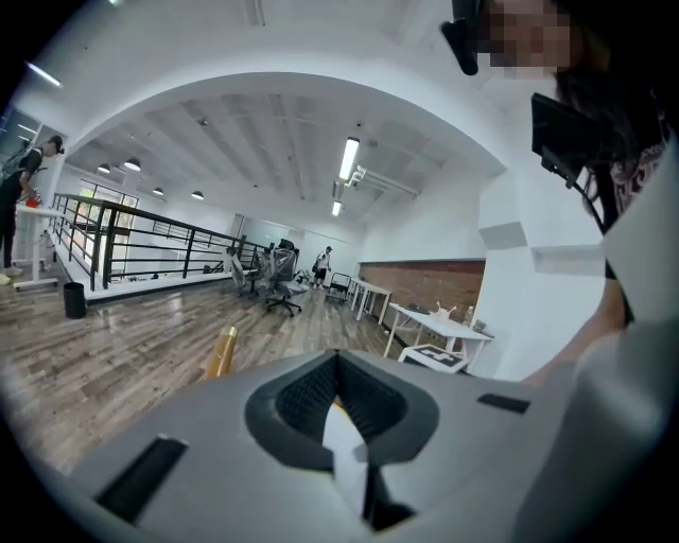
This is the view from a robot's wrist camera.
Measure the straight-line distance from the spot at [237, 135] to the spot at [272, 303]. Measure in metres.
approx. 4.22 metres

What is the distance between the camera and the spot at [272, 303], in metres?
approx. 2.48 metres

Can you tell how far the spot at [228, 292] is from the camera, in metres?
approx. 2.58 metres

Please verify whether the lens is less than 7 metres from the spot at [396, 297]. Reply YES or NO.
YES

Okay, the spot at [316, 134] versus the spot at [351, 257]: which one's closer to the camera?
the spot at [316, 134]

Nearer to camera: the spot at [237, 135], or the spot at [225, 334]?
the spot at [225, 334]

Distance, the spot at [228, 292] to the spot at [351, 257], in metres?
approx. 4.09 metres

